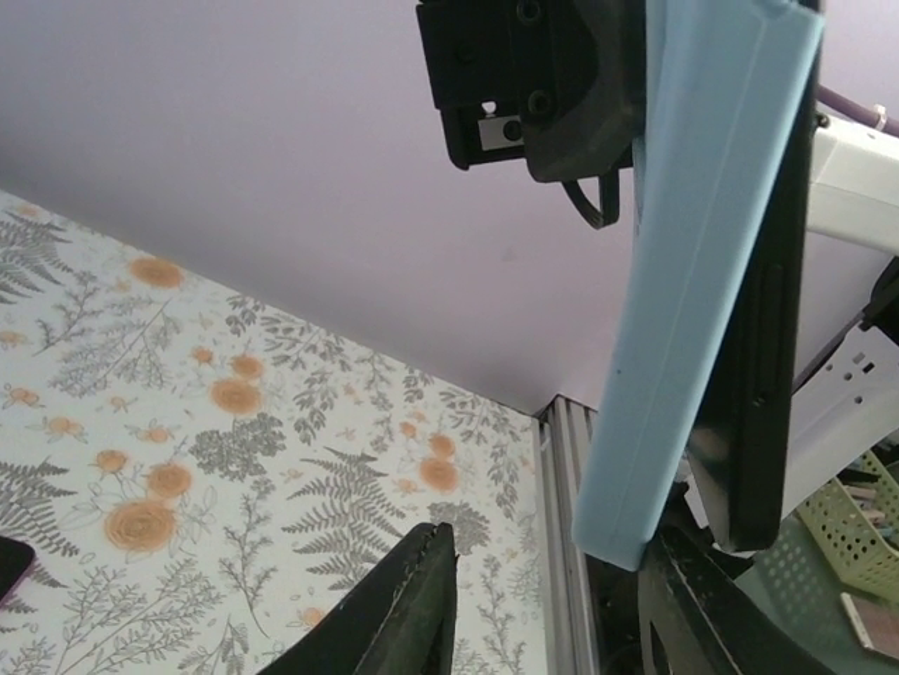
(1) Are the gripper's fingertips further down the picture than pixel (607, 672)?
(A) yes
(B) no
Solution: B
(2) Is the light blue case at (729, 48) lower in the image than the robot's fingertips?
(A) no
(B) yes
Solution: A
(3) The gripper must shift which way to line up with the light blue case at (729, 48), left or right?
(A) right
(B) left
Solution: A
